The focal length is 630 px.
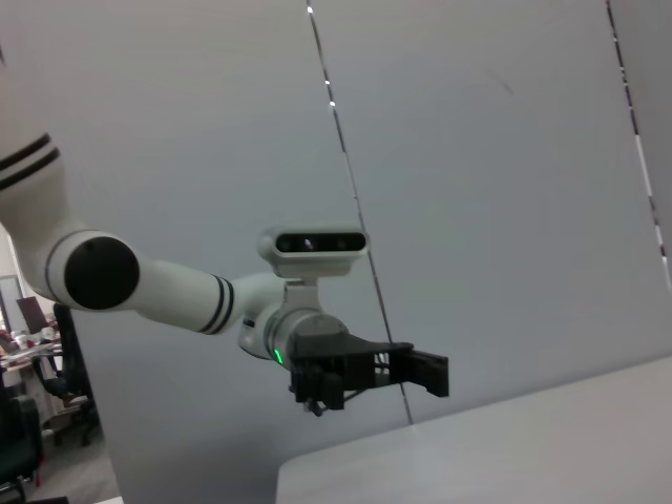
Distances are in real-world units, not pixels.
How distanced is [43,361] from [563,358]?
3244 millimetres

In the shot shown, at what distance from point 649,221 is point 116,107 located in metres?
0.766

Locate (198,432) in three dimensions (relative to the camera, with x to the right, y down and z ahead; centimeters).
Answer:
(-20.8, 25.8, 92.4)

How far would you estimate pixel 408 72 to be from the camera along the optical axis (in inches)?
35.09

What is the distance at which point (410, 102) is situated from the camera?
2.936ft

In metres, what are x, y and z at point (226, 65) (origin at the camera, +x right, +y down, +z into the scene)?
(-0.162, -0.260, 0.884)

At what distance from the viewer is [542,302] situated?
0.919 meters

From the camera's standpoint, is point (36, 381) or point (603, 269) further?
point (36, 381)

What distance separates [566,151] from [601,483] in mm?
478

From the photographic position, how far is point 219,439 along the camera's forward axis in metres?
0.925

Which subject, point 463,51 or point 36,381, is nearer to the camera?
point 463,51

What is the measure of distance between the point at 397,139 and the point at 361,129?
0.052 metres

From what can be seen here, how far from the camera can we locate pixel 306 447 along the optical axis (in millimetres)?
924

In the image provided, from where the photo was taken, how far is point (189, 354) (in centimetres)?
91.7

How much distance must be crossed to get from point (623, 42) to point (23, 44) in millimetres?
821

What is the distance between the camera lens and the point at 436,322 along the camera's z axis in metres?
0.920

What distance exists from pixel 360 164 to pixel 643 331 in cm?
47.1

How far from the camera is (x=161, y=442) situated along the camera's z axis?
924 millimetres

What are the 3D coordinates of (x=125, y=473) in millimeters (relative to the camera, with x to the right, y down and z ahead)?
(-314, 317, 926)

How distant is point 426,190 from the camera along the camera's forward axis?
90.6 centimetres
